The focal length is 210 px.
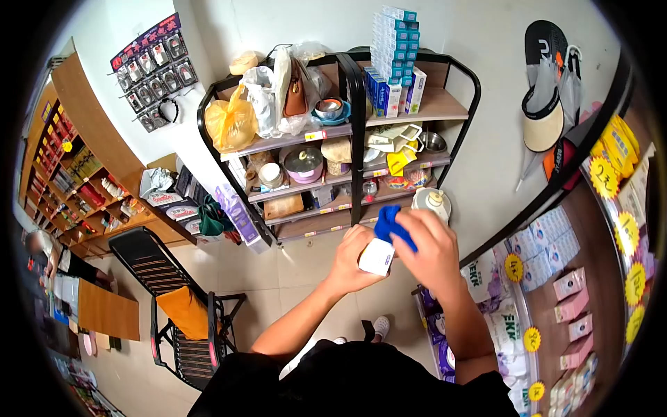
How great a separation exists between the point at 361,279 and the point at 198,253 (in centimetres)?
206.2

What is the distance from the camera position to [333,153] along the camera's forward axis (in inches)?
42.34

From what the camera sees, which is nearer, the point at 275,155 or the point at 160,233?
the point at 275,155

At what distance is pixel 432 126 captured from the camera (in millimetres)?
1364

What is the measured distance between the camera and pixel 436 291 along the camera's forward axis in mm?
268

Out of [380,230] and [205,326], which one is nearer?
[380,230]

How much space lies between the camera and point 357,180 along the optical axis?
4.115ft

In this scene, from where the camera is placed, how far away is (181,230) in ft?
5.01

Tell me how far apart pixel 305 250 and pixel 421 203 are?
102.8 centimetres

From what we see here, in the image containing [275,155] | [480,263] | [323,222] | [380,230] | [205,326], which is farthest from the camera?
[323,222]

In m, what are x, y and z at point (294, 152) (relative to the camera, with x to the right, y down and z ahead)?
(-0.245, -0.295, 1.151)

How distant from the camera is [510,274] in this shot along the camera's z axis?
506mm

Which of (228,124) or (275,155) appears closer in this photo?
(228,124)

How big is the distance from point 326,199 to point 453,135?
95.2 centimetres

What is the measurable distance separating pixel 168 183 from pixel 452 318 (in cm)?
169.1

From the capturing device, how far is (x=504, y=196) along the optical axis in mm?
841

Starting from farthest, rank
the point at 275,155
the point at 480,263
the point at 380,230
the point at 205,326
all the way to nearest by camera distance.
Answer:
the point at 275,155, the point at 205,326, the point at 480,263, the point at 380,230

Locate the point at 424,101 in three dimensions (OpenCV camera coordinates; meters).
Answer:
(0.519, -0.625, 1.099)

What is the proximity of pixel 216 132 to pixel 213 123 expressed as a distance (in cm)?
4.5

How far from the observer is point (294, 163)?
46.26 inches

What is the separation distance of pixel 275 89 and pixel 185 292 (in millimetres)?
1149

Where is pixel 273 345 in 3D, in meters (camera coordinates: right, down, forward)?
(-0.126, 0.273, 0.332)

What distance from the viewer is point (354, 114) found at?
84.8 centimetres
